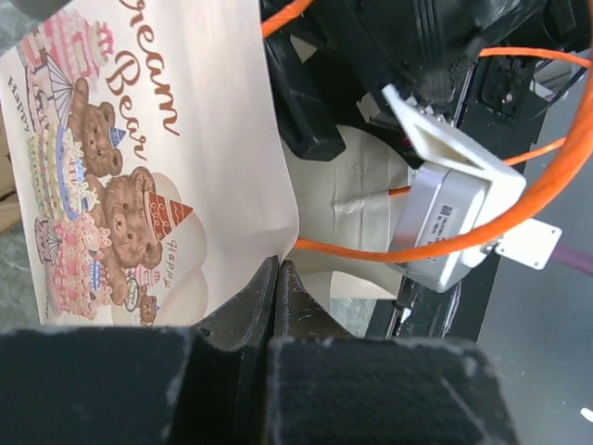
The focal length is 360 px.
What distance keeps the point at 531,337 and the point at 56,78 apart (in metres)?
0.609

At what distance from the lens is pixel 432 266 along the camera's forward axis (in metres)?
0.126

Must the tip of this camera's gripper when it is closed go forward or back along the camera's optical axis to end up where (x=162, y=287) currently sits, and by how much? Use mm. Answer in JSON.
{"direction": "forward", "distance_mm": 38}

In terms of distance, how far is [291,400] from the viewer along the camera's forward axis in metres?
0.030

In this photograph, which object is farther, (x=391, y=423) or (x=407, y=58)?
(x=407, y=58)

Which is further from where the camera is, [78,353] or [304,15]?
[304,15]

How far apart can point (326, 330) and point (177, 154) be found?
0.385 ft

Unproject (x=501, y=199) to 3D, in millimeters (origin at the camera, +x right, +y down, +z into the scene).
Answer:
(66, -8, 115)

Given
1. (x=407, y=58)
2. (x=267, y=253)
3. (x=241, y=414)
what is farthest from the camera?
(x=267, y=253)

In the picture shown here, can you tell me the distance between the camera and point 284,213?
0.475ft

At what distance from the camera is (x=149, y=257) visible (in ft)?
0.613

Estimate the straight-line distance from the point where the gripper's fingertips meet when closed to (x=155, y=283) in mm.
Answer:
79

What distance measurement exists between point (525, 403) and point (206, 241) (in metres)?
0.552

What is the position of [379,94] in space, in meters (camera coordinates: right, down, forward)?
(0.030, -0.047, 0.130)

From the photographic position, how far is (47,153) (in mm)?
216

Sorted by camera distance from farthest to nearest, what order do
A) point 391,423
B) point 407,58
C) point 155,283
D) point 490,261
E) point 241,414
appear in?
point 490,261, point 155,283, point 407,58, point 241,414, point 391,423

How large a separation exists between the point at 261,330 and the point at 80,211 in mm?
180

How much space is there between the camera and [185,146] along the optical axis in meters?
0.160

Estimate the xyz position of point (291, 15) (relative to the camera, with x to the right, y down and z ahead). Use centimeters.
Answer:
(-0.1, -7.7, 13.3)

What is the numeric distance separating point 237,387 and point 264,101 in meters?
0.106

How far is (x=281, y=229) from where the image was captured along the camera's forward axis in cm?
14.9

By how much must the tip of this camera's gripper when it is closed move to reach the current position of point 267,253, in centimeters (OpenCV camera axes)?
(-0.6, -0.5, 0.6)

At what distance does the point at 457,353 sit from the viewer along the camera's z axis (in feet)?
0.108

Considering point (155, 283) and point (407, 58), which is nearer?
point (407, 58)

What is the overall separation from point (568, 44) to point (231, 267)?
0.477 meters

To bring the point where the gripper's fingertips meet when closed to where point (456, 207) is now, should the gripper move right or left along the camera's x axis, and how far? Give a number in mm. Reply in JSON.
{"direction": "right", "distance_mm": 59}

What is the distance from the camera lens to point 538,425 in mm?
512
